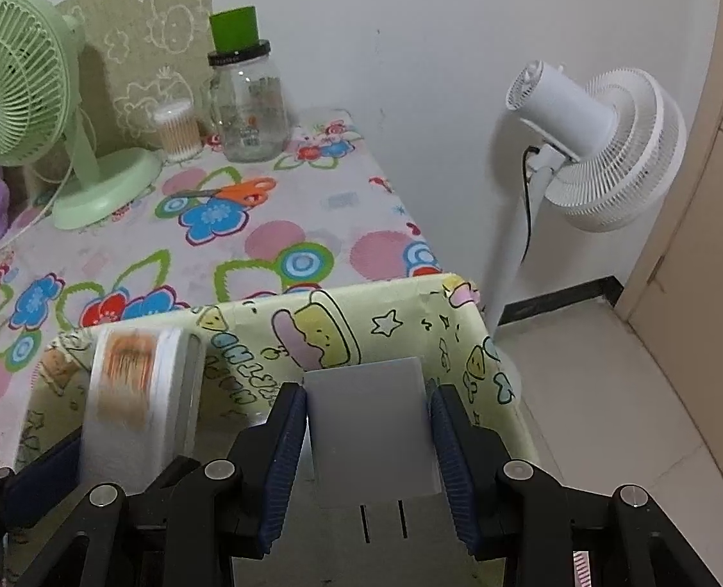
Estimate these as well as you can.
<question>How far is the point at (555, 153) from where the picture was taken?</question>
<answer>In camera coordinates, the point at (555, 153) has a depth of 51.4cm.</answer>
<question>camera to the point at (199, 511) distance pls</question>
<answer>The point at (199, 511) has a depth from the camera of 6.3cm.</answer>
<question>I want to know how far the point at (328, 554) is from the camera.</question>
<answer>The point at (328, 554) is at a depth of 16.2cm.</answer>
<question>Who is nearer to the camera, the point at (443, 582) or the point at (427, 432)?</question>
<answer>When the point at (443, 582) and the point at (427, 432) are compared by distance to the camera, the closer is the point at (427, 432).</answer>
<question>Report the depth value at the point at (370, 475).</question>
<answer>Seen from the camera, the point at (370, 475) lies at a depth of 10.9cm.</answer>
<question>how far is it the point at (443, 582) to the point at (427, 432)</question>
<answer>The distance from the point at (443, 582) to the point at (427, 432) is 10.1cm.</answer>
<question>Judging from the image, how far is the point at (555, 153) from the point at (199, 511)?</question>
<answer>Measured in 3D, the distance from the point at (555, 153) to the point at (199, 511) is 60.8cm.</answer>
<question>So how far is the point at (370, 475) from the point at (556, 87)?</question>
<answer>In the real scene, the point at (370, 475) and the point at (556, 87) are separated by 52.8cm, point to point.</answer>
